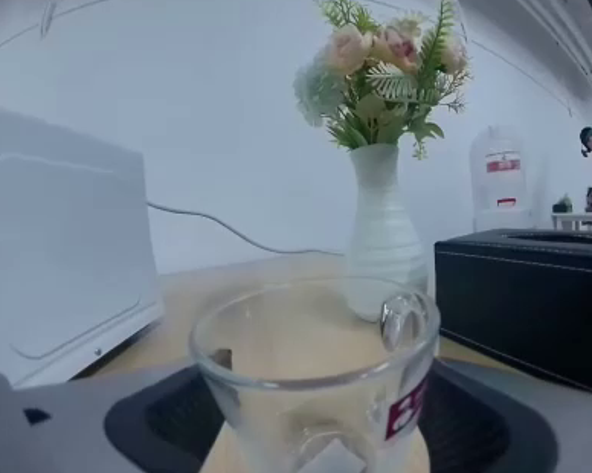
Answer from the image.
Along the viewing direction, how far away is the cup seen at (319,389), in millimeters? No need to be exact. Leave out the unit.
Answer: 49
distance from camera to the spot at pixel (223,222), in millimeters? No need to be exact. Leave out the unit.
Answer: 871
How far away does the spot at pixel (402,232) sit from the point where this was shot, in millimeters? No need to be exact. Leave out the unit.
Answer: 230
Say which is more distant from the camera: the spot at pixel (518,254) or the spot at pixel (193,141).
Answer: spot at pixel (193,141)
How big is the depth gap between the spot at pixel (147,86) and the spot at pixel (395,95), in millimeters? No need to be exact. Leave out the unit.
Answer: 613
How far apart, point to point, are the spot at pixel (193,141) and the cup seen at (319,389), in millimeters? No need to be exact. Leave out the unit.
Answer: 975
